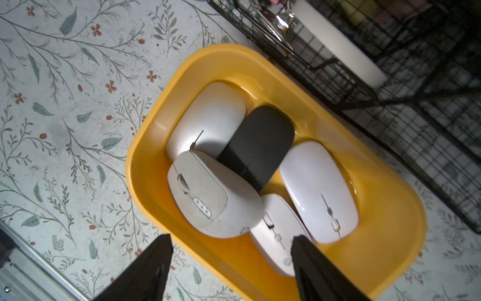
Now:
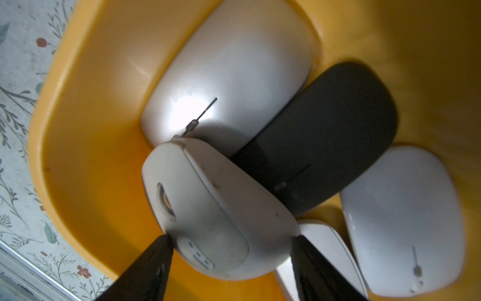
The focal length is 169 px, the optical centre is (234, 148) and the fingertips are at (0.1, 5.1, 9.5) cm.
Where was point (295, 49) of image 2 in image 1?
[235, 102]
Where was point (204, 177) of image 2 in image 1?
[202, 163]
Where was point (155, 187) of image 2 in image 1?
[177, 178]
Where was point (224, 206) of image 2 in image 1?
[212, 174]
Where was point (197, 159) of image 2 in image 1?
[199, 155]
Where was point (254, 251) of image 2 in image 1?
[230, 197]
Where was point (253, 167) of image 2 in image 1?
[228, 162]
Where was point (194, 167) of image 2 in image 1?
[197, 159]
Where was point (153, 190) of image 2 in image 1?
[175, 181]
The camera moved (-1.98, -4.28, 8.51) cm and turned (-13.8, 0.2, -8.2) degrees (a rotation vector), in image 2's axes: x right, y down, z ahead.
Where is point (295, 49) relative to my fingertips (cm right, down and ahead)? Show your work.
In image 1: (235, 102)
Lens distortion: small
With the camera's turn undone = (235, 102) rotated by (13.8, -0.2, 8.2) degrees = (245, 55)
Disparity in x = 245 − 295 = -50 px
Pixels from centre = 245 − 234 = 11 px
Depth = (focal length × move right − pixels from centre × move ahead) / disparity = (169 × (-1.98) − 11 × 8.51) / (-50) = (-334.62 − 93.61) / (-50) = -428.23 / (-50) = 8.6 cm
Right of the camera ≈ 3.1 cm
Down from the camera ≈ -4.7 cm
Offset = (right, down, depth) − fingertips = (3.1, -4.7, 8.6) − (0.1, 5.1, 9.5) = (3.0, -9.8, -0.9) cm
Between the fingers? no
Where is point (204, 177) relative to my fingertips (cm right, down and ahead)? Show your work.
In image 1: (202, 163)
Lens distortion: small
With the camera's turn undone = (202, 163) rotated by (13.8, -0.2, 8.2) degrees = (202, 117)
Disparity in y = 117 − 177 = -60 px
Pixels from centre = 117 − 148 = -31 px
Depth = (focal length × move down − pixels from centre × move ahead) / disparity = (169 × (-4.28) − (-31) × 8.51) / (-60) = (-723.32 − (-263.81)) / (-60) = -459.51 / (-60) = 7.7 cm
Right of the camera = (x − centre x) × depth / focal length = (204 − 234) × 7.7 / 169 = -1.4 cm
Down from the camera = (y − centre y) × depth / focal length = (177 − 148) × 7.7 / 169 = 1.3 cm
Offset = (right, down, depth) − fingertips = (-1.4, 1.3, 7.7) − (0.1, 5.1, 9.5) = (-1.5, -3.8, -1.8) cm
Between the fingers? no
